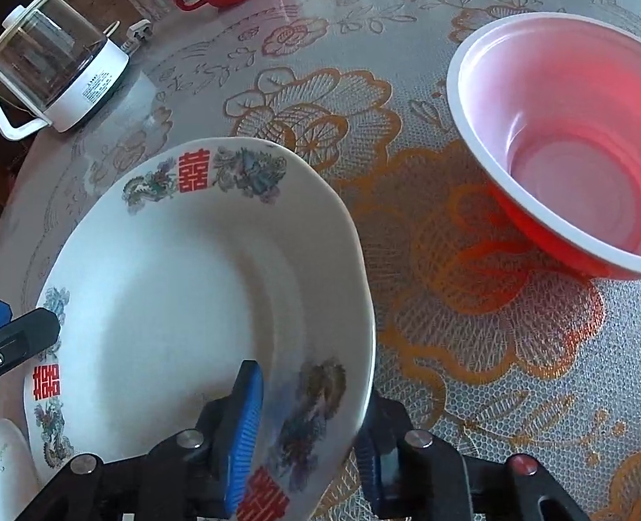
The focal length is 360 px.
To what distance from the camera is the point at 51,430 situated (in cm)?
13.2

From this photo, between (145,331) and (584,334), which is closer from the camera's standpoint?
(584,334)

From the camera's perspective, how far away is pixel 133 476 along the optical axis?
0.063 m

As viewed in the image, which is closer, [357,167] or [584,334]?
[584,334]

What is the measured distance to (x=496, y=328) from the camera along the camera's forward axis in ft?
0.379

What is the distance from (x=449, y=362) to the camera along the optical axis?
11.7 cm

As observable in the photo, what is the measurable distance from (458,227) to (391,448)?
9.2 centimetres

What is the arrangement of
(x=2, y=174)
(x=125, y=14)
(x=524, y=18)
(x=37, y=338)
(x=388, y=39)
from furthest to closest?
(x=2, y=174), (x=125, y=14), (x=388, y=39), (x=37, y=338), (x=524, y=18)

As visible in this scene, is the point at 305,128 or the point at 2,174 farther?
the point at 2,174

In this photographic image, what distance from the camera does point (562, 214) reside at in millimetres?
121

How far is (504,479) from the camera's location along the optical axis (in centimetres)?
6.3

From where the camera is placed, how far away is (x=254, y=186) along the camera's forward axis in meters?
0.144

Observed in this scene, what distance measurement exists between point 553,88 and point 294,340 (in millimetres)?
147

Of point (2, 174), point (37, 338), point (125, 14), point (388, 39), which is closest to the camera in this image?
point (37, 338)

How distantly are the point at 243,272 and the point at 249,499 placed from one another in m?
0.092

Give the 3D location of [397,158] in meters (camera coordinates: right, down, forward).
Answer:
(0.036, -0.048, 0.160)

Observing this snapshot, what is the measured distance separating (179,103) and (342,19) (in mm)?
146

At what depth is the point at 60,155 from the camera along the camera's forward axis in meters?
0.337

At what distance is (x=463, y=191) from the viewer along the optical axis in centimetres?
14.2

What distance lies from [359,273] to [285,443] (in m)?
0.056

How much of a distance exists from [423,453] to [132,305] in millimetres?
163

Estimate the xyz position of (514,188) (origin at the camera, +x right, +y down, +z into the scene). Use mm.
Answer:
(48, -18, 78)

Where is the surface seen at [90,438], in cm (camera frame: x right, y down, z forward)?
(-11.7, 9.0, 13.9)
